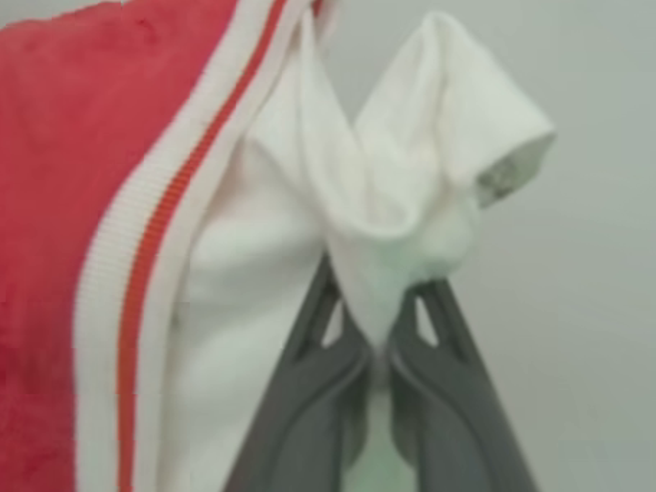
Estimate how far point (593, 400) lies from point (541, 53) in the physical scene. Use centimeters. 18.1 centimeters
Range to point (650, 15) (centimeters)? 27.2 centimeters
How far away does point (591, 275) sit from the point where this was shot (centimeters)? 32.7 centimeters
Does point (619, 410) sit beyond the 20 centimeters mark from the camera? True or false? true
